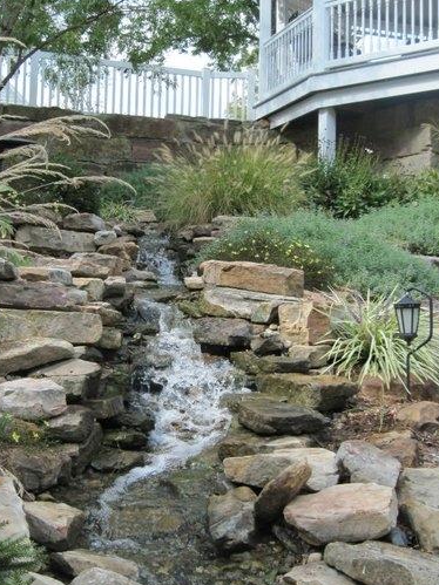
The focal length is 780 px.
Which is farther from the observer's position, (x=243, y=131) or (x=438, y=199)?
(x=243, y=131)

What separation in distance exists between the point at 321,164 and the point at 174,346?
14.4 ft

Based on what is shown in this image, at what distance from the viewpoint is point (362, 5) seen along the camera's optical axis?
31.9 feet

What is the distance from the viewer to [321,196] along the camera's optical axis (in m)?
8.75

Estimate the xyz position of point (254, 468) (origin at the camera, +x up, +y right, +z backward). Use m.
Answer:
(-0.77, 0.15, -3.43)

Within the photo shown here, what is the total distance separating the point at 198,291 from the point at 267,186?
2170 mm

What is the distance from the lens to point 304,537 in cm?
304

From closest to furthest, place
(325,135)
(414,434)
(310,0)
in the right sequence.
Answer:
(414,434)
(325,135)
(310,0)

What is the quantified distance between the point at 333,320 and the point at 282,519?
205cm

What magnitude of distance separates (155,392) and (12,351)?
44.4 inches

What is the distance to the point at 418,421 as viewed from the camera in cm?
417

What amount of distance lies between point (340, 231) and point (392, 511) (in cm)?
412

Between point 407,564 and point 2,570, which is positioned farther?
point 407,564

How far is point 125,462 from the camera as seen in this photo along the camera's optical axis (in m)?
3.81

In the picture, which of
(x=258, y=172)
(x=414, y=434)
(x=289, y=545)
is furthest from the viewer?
(x=258, y=172)

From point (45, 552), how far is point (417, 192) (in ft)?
23.2

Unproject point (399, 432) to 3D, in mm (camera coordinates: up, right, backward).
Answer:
(-725, 934, -4086)

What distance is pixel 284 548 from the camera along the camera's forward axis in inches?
123

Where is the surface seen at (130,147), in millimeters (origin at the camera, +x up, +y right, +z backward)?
(1919, -1169, -10238)

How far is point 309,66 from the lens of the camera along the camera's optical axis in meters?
10.00

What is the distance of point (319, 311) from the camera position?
5188 mm

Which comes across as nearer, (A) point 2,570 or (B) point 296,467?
(A) point 2,570

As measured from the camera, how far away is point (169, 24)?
9628 mm
